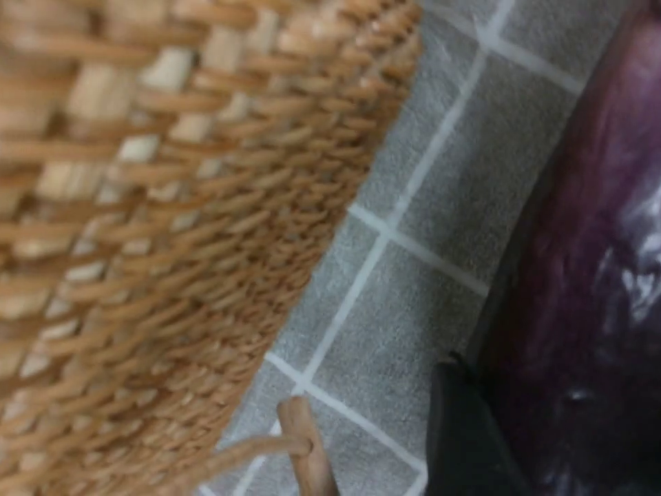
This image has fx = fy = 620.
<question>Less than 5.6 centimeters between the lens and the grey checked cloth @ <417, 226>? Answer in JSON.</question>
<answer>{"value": false}</answer>
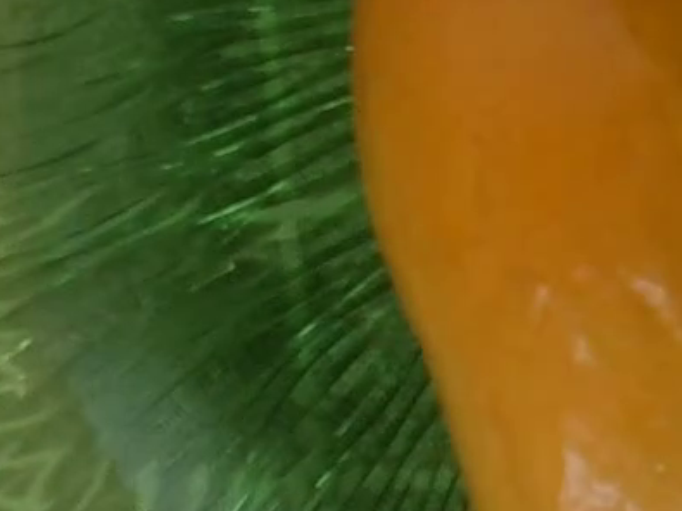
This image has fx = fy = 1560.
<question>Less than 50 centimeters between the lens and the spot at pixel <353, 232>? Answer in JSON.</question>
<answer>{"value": true}</answer>
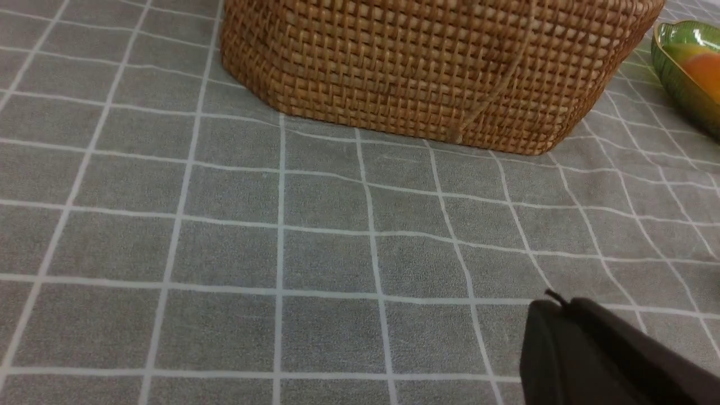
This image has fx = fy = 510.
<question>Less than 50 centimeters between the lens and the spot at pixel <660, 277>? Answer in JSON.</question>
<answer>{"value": true}</answer>
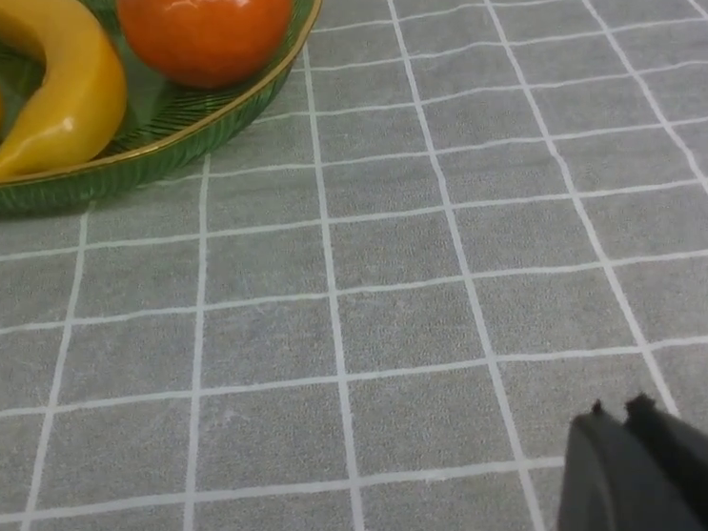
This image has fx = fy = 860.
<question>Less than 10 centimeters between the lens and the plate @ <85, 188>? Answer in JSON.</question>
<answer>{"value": false}</answer>
